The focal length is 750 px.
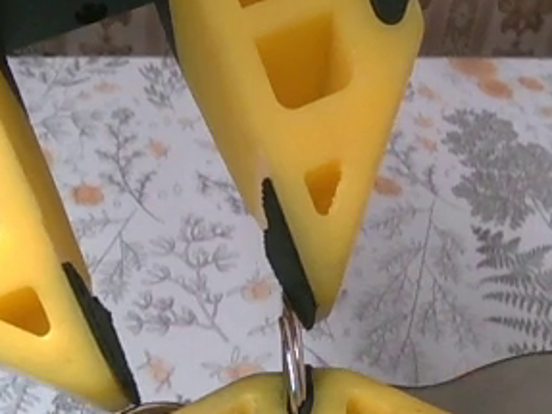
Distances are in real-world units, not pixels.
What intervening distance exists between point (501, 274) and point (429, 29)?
359mm

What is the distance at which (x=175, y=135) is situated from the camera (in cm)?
55.1

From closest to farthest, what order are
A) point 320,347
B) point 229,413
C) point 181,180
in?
point 229,413, point 320,347, point 181,180

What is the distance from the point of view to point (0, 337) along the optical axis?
0.085 meters

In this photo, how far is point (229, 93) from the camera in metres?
0.096

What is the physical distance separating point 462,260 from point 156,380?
0.676 feet

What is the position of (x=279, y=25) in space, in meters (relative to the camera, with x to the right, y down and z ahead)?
(0.000, -0.022, 0.092)

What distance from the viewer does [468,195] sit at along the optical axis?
531 millimetres

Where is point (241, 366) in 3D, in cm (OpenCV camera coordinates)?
(-1.8, 8.2, 40.4)

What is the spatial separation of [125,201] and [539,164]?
1.015 ft

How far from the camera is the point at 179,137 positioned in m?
0.549

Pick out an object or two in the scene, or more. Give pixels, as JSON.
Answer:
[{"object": "keyring", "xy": [293, 353]}]

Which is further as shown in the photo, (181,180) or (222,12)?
(181,180)

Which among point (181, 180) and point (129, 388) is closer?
point (129, 388)

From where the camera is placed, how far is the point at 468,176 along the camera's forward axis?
0.549m

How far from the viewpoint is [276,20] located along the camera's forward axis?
0.301ft

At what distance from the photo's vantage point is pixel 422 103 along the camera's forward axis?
2.027 feet
